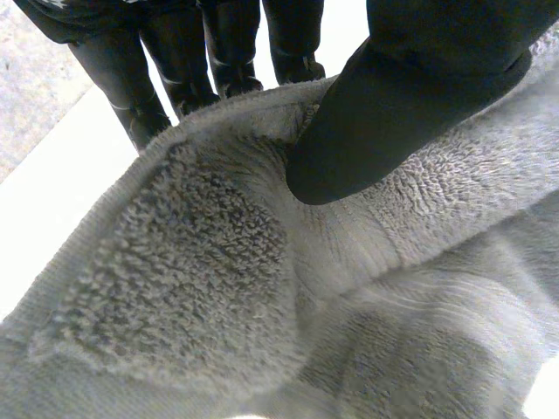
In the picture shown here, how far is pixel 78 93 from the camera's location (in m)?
0.595

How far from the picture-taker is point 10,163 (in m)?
0.565

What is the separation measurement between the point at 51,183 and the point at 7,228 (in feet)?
0.287

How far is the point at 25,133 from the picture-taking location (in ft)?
1.850

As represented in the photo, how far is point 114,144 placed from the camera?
0.477 m

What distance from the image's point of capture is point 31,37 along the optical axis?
1.714 ft

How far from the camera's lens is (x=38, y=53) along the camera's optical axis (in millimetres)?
537

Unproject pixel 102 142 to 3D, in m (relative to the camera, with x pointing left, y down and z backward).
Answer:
(0.257, -0.101, -0.494)

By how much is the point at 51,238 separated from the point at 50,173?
0.140 m

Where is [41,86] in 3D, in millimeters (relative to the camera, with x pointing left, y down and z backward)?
(390, -205, -555)

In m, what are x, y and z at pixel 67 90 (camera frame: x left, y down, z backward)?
(0.365, -0.210, -0.583)

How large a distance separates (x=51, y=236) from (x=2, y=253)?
3.62 inches

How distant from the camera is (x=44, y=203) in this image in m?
0.478

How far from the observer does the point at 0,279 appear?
431 millimetres

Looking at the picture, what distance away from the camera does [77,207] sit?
0.440 meters
